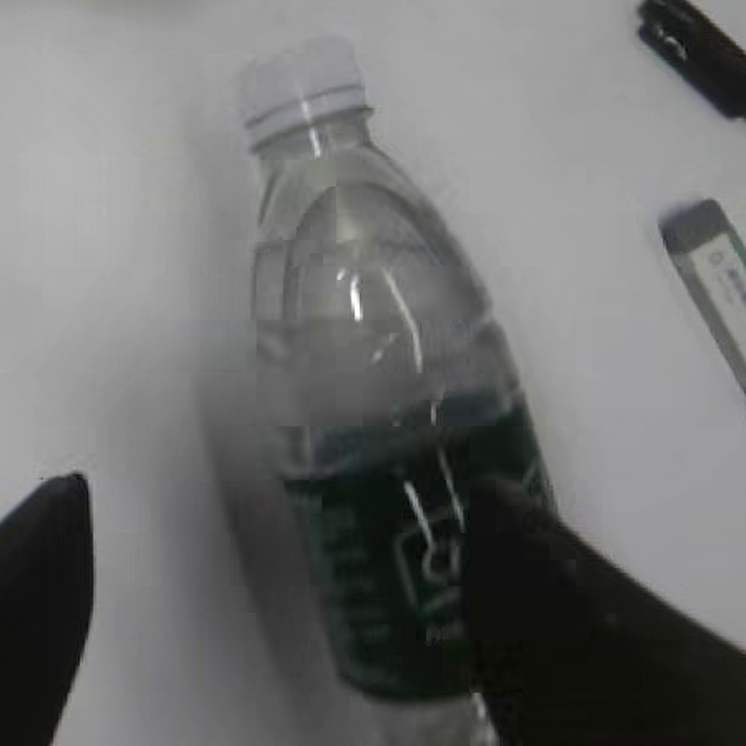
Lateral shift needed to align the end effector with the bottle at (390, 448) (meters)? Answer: right 0.027
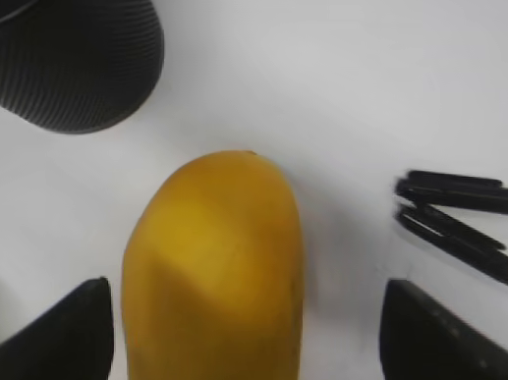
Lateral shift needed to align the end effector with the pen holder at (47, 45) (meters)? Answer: left 0.051
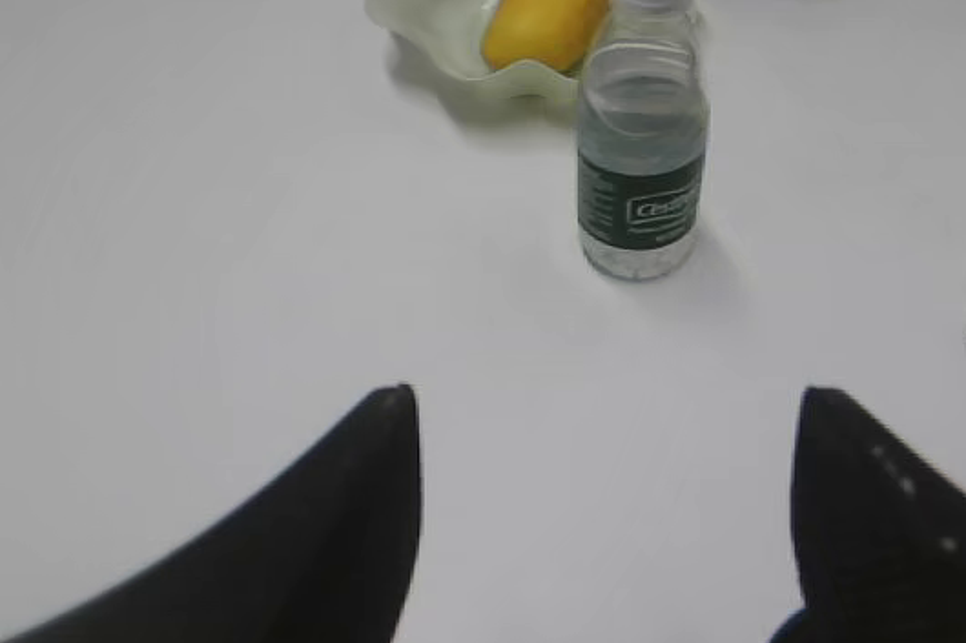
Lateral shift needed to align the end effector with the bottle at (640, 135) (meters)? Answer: right 0.020
